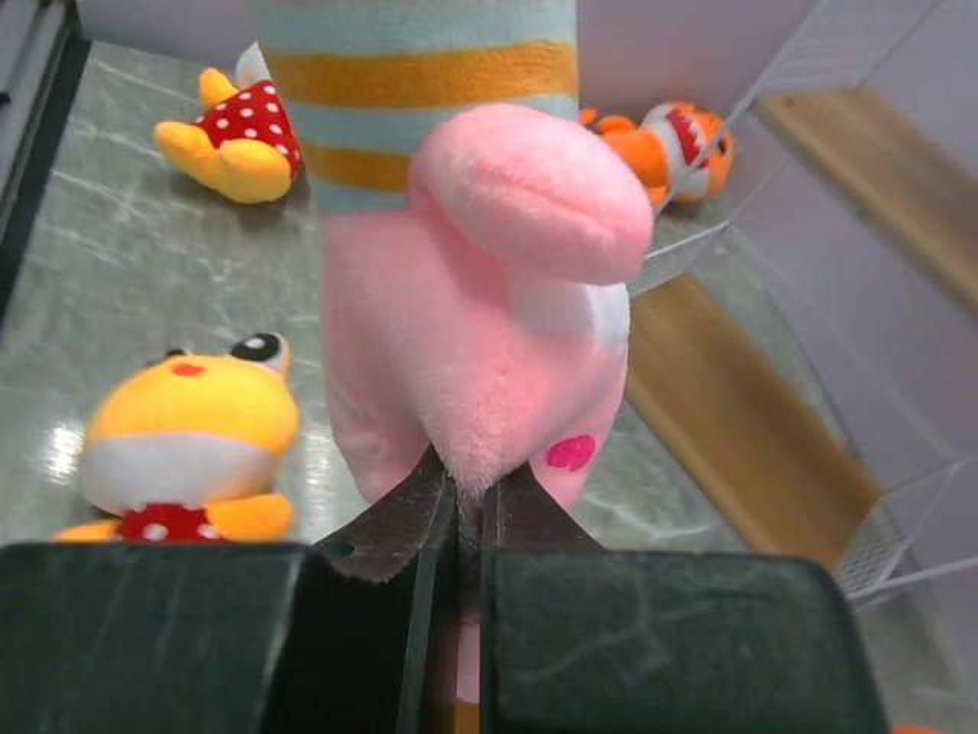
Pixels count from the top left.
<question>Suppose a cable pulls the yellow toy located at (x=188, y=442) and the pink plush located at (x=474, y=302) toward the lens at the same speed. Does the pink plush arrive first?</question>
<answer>yes</answer>
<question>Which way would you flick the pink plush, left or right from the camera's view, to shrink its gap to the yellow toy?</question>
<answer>left</answer>
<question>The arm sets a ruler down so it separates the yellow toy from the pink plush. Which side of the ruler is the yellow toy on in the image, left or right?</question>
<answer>left</answer>
